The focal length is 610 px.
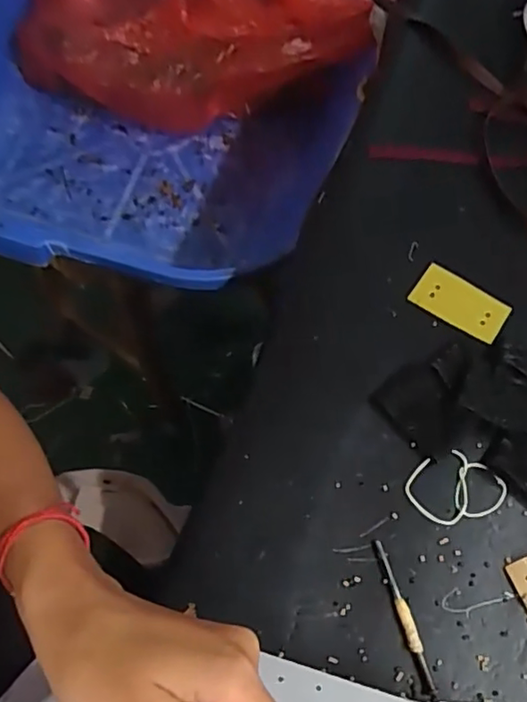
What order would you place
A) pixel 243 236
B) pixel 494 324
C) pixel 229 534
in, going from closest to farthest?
pixel 229 534 < pixel 494 324 < pixel 243 236

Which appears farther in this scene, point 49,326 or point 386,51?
point 49,326

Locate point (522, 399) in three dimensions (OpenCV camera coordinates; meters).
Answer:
(0.171, 0.032, 0.381)

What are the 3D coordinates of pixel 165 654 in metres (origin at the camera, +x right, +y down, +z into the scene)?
(-0.037, 0.114, 0.216)

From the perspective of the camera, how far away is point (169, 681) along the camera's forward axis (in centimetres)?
20.8

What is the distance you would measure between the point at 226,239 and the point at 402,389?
0.452m

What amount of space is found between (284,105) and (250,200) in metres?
0.136

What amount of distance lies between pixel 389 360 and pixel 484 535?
134mm

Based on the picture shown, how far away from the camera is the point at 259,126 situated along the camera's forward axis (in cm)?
84.9

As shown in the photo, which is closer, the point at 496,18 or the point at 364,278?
the point at 364,278

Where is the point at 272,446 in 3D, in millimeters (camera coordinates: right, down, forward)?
(7, 63, 386)

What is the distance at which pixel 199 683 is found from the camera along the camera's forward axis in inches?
8.28

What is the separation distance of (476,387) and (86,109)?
2.304 ft

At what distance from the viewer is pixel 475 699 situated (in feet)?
1.014

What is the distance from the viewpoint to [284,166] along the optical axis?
78.5 centimetres

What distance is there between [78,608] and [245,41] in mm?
697

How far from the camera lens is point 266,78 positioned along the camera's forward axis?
0.790 metres

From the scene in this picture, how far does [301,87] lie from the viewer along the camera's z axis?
0.797 meters

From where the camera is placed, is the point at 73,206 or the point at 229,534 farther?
the point at 73,206

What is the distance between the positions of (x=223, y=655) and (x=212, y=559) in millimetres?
131

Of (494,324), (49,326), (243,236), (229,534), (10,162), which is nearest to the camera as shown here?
(229,534)

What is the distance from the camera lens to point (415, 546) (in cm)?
35.3

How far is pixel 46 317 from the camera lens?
122.5 cm
